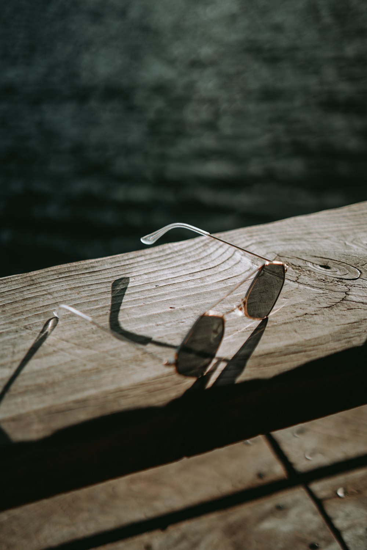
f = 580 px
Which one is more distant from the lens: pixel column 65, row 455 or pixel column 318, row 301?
pixel column 318, row 301

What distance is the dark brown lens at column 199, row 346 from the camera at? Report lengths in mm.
approximately 366 millimeters

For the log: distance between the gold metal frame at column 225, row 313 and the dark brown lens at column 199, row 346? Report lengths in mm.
approximately 55 millimeters

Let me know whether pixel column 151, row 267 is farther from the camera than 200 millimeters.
yes

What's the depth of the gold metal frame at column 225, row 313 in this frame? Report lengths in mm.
approximately 414 millimeters

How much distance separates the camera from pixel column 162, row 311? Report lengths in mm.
approximately 419 millimeters

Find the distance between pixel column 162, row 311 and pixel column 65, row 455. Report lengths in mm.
approximately 134 millimeters

